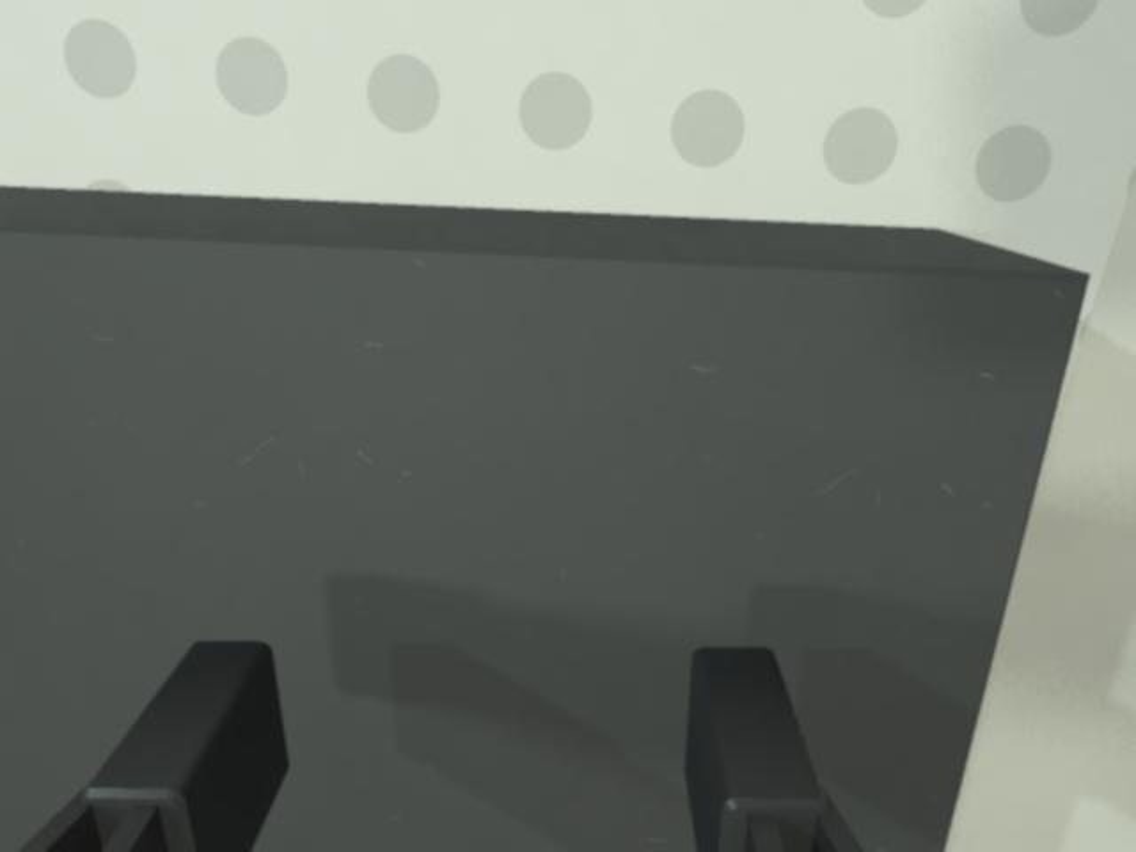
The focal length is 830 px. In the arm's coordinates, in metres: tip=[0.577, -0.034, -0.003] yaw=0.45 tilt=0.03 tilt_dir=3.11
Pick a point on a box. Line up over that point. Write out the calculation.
Box: at (512, 499)
Spot straight below the gripper: (501, 630)
Offset right in the picture ≈ 0.002 m
Offset up in the picture ≈ 0.017 m
Picture right, in the arm's axes = (cos(yaw), sin(yaw)) = (cos(0.45), sin(0.45)) = (0.900, 0.435)
Picture up, in the arm's axes = (-sin(yaw), cos(yaw)) = (-0.435, 0.900)
Move = offset right × picture right + offset up × picture up = 0.002 × (0.900, 0.435) + 0.017 × (-0.435, 0.900) = (-0.006, 0.016) m
Goal = tip + move = (0.577, -0.034) + (-0.006, 0.016) = (0.571, -0.018) m
Distance to move = √((-0.006)² + 0.016²) = 0.017 m
Lined up before moving (within 0.02 m)? 0.017 < 0.02, so yes
